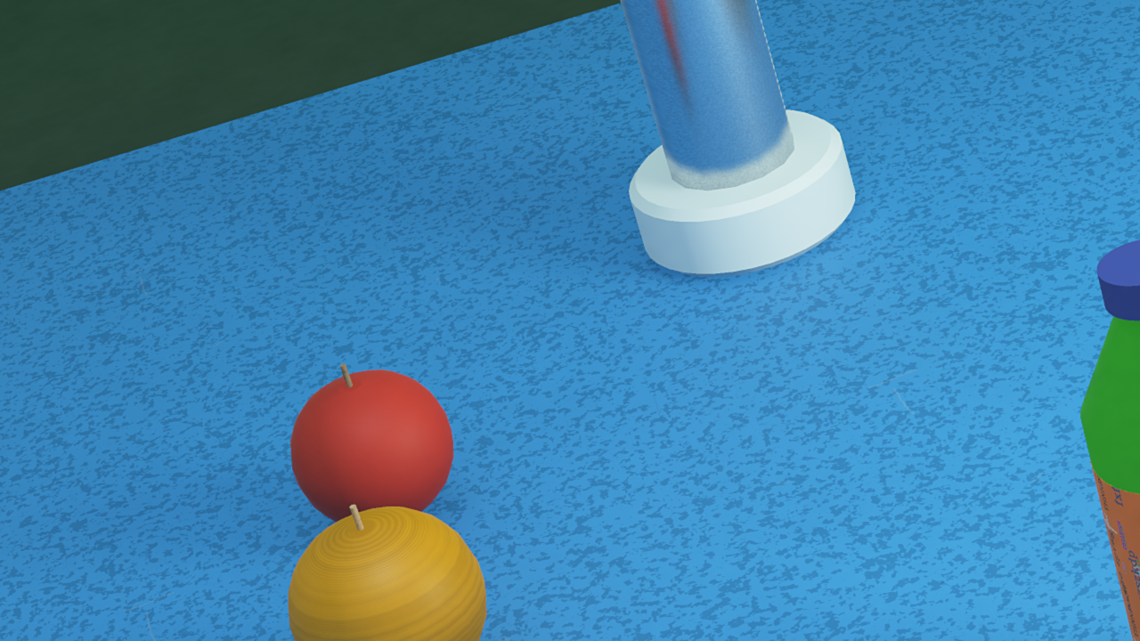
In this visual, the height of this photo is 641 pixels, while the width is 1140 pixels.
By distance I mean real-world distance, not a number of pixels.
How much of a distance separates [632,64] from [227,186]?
0.217 m

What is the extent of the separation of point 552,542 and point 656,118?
0.244 metres

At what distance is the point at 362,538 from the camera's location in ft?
4.331

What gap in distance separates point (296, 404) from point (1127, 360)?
0.539m

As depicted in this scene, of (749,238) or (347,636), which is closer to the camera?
(347,636)

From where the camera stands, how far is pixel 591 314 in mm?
1577

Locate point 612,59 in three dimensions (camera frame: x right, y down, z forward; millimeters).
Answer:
(22, -135, 1815)

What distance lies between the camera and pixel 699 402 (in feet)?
4.863

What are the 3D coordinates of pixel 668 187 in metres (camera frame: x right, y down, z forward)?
(0.044, -0.060, 1.587)

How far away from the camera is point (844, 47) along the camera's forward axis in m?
1.750

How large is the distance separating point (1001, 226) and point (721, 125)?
5.15 inches

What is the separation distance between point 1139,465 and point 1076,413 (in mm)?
259

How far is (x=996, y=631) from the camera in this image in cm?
127.9

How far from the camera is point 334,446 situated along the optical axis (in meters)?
1.428

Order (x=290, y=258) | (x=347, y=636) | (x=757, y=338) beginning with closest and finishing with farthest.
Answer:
(x=347, y=636) < (x=757, y=338) < (x=290, y=258)

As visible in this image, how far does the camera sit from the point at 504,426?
4.953 feet

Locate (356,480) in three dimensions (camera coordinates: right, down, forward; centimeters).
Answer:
(-8.6, 6.5, 142.7)

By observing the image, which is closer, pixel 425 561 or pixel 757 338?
pixel 425 561

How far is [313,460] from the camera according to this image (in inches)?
56.45

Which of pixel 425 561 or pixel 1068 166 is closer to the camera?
pixel 425 561

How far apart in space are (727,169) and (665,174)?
43 millimetres

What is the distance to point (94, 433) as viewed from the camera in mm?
1608

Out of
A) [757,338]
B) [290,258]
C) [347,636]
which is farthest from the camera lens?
[290,258]
